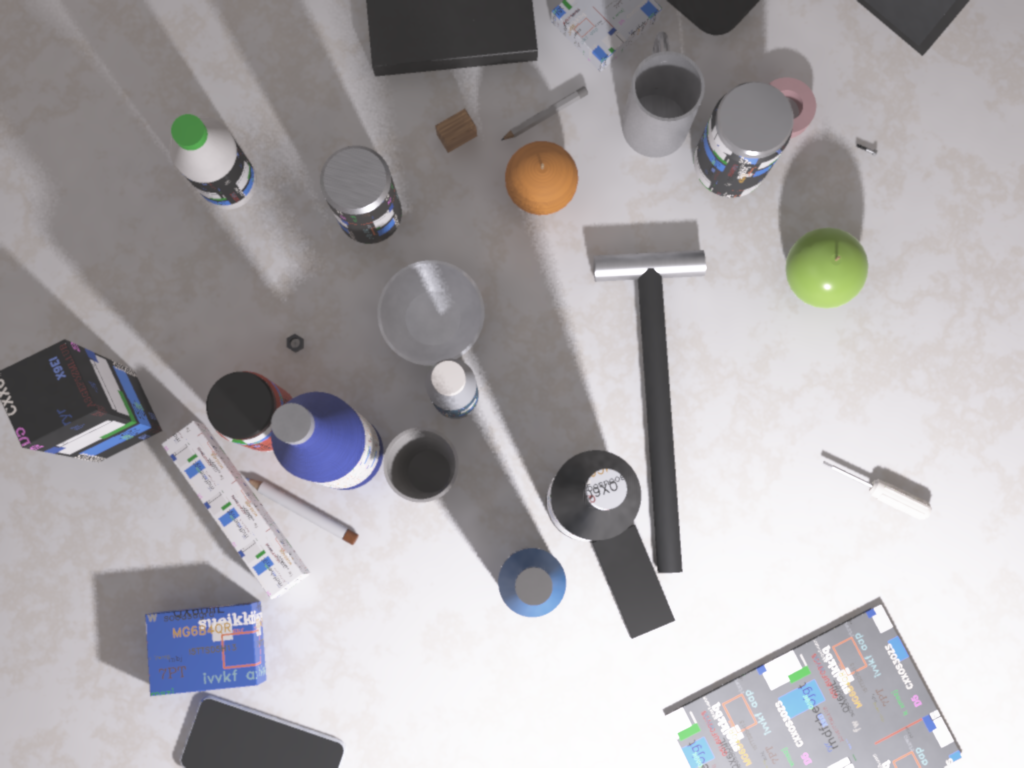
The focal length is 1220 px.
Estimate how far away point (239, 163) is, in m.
1.178
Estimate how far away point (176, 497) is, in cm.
121.6
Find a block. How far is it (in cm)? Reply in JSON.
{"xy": [456, 130], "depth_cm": 123.0}
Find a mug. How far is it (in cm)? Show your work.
Pixel: (664, 97)
Edges: (631, 84), (696, 111)
Apparent size = sqrt((696 - 631)**2 + (111 - 84)**2) = 70 px
True size ~ 7.1 cm
Depth = focal length * true size / apparent size = 1220 * 7.1 / 70 = 123.7 cm
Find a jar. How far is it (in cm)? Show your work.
Pixel: (245, 408)
Edges: (233, 441), (258, 374)
Apparent size = sqrt((258 - 233)**2 + (441 - 374)**2) = 72 px
True size ~ 6.4 cm
Depth = focal length * true size / apparent size = 1220 * 6.4 / 72 = 108.4 cm
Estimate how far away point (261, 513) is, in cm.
117.7
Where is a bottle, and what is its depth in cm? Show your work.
Pixel: (326, 441)
Edges: (313, 482), (339, 398)
Apparent size = sqrt((339 - 313)**2 + (482 - 398)**2) = 88 px
True size ~ 7.4 cm
Depth = focal length * true size / apparent size = 1220 * 7.4 / 88 = 102.6 cm
